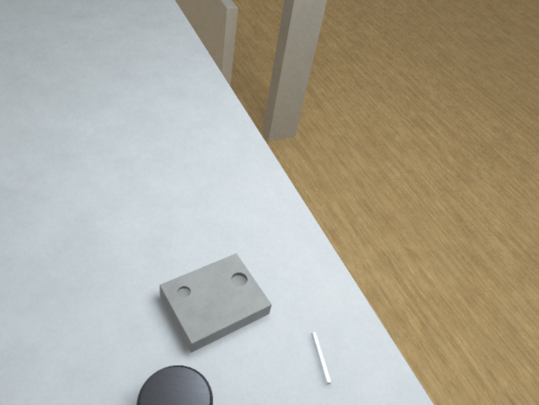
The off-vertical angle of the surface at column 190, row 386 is 90 deg.
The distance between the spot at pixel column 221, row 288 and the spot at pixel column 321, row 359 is 16.2 cm.
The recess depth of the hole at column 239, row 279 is 0.8 cm.
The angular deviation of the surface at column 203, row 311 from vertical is 90 deg.
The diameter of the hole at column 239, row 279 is 2.3 cm.
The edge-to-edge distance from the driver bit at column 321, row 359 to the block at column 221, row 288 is 6.3 cm.
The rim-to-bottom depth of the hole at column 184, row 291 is 0.6 cm.
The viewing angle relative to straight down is 44 deg.
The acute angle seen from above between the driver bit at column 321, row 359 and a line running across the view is 77 deg.
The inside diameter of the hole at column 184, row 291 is 1.8 cm.
